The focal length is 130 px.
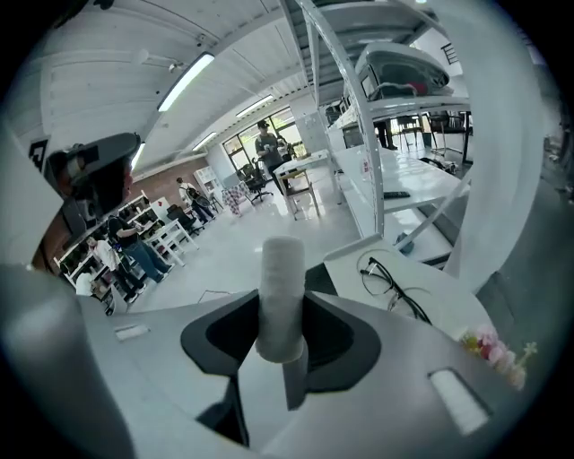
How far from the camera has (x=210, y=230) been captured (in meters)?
3.292

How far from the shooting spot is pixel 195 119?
8.441 feet

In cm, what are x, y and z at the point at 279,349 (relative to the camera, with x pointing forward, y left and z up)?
(8.6, 0.5, -9.8)

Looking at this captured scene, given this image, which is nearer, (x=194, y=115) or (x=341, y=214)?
(x=341, y=214)

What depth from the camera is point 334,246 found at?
50.86 inches

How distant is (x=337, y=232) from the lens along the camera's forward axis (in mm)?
1443

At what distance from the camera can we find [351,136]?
12.305 ft

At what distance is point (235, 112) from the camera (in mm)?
3062

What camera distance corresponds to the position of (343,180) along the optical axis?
2.173 meters

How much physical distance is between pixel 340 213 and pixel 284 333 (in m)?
1.791

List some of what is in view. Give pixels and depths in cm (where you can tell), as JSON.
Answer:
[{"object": "box", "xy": [316, 276]}, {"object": "small white cylinder", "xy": [280, 295], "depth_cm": 9.7}]

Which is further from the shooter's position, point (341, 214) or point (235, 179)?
point (235, 179)

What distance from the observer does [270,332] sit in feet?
0.300

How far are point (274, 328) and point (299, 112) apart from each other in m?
5.243

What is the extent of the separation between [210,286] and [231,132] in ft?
17.088

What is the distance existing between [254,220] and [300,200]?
0.986 m

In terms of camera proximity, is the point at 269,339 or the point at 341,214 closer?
the point at 269,339

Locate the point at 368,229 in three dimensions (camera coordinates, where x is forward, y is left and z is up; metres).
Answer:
(1.054, -0.702, -0.023)
